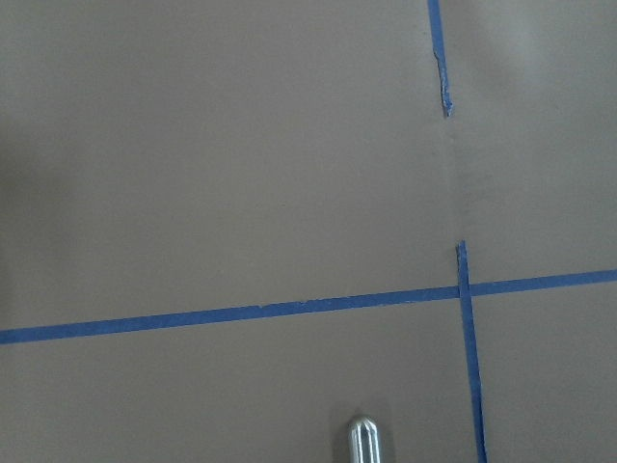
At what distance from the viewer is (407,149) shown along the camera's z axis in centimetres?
37.3

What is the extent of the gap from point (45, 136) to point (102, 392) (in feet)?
0.64

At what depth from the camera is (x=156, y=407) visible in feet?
1.08

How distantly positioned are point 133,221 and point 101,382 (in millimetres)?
120

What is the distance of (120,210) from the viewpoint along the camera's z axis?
339 mm

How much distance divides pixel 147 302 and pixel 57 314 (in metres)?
0.06

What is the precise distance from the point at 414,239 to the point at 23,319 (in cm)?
30.1

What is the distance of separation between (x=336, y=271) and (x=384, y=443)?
0.14m

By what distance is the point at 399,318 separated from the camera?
1.177ft

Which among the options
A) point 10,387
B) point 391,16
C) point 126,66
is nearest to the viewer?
point 10,387

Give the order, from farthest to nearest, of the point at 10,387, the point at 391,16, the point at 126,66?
the point at 391,16
the point at 126,66
the point at 10,387

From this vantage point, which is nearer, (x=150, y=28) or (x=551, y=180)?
(x=150, y=28)

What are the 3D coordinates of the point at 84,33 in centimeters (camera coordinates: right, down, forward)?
(-17.5, -15.6, 34.7)

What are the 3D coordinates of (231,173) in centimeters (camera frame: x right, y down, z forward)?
(-6.1, -4.8, 35.2)

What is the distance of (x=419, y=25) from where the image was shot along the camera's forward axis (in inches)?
15.12

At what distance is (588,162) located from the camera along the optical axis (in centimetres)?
39.2

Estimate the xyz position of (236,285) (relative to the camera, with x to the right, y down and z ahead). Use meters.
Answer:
(-0.056, 0.040, 0.345)

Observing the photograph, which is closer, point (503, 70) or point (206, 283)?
point (206, 283)

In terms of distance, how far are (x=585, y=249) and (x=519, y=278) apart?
67 mm

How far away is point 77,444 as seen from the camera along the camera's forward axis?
0.32 m

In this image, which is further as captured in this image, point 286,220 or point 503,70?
point 503,70

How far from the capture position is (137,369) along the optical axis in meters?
0.33

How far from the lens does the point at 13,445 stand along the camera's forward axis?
12.38 inches
